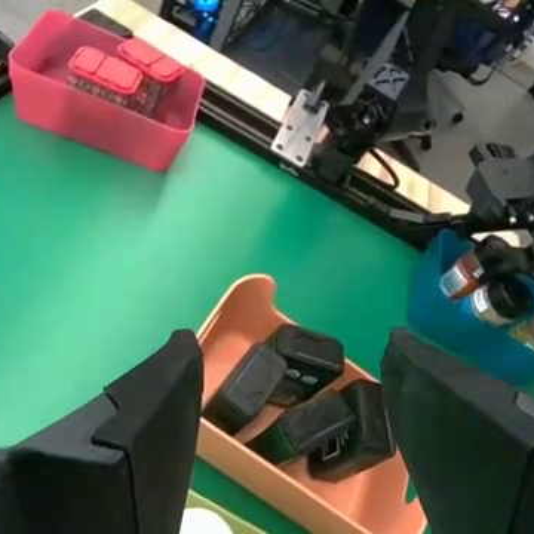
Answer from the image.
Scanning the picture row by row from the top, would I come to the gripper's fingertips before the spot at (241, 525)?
Yes.

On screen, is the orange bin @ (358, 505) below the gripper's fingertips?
Yes.

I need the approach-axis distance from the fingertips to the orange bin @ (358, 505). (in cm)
Something like 21.6 cm.

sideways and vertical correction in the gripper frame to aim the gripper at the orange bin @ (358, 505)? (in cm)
It's 8.3 cm to the right and 26.7 cm down.

